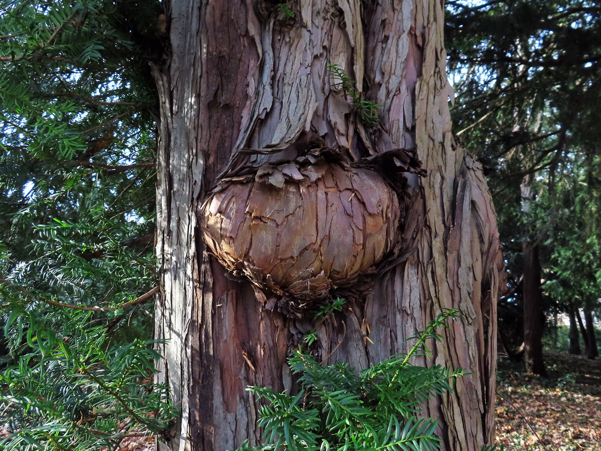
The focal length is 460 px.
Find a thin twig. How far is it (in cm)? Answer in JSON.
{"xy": [115, 166], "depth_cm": 95.1}
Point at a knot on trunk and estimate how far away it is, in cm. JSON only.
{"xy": [303, 226], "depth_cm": 71.3}
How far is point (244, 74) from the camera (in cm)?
83.8
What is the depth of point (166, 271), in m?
0.832
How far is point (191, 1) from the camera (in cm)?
87.5
